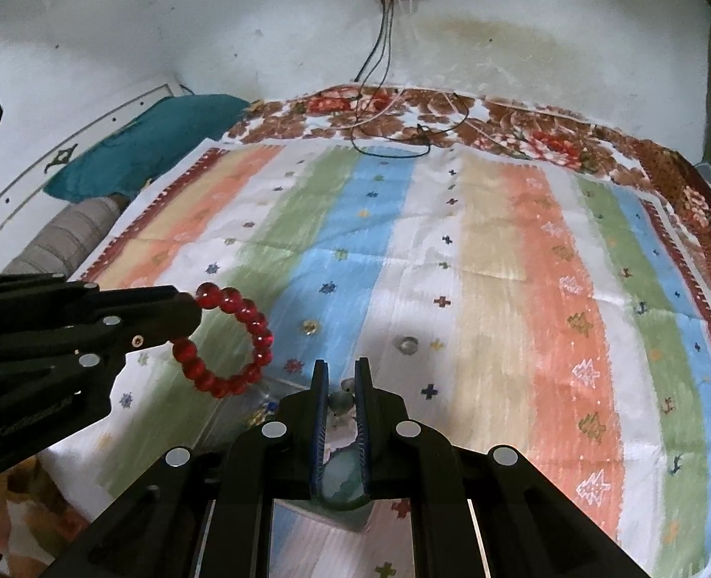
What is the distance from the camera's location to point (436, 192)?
52.6 cm

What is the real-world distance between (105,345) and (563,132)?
3.279 feet

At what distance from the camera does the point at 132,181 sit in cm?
61.2

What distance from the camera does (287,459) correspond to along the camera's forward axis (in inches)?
2.73

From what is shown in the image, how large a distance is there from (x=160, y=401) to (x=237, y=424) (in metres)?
0.103

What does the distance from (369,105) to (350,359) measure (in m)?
0.827

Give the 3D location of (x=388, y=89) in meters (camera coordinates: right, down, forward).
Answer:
(0.109, -0.628, 0.838)

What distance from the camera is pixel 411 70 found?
0.780 m

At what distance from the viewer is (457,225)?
0.453 metres

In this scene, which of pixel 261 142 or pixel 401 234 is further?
pixel 261 142

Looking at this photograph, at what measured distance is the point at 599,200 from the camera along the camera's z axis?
0.505 m

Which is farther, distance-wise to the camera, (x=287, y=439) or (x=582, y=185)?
(x=582, y=185)

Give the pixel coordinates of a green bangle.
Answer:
(341, 477)

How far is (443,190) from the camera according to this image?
1.736 ft

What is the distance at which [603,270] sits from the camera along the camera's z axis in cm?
37.8

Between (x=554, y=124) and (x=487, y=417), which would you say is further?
(x=554, y=124)

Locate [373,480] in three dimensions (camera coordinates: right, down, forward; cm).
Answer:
(0.5, 4.6, 6.5)

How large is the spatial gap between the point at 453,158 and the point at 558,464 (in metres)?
0.600
